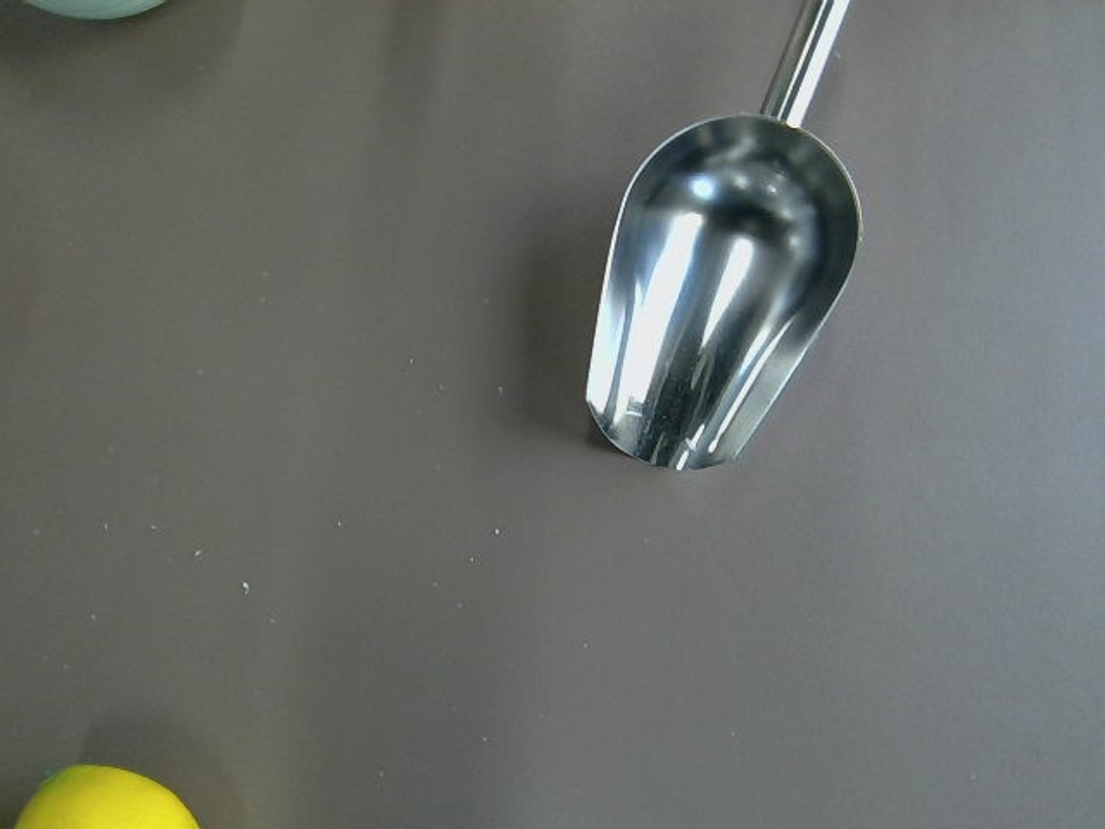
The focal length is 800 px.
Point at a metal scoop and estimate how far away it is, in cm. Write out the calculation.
Position in the image: (738, 220)
Edge pixels: (636, 176), (845, 281)
Size in the image = √((845 − 636)² + (281 − 176)²) = 234 px
Actual size ≈ 9.5 cm
Depth = focal length × actual size / size in the image = 800 × 9.5 / 234 = 32.5 cm
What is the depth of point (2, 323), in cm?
37.9
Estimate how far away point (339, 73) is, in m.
0.39
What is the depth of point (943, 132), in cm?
37.0
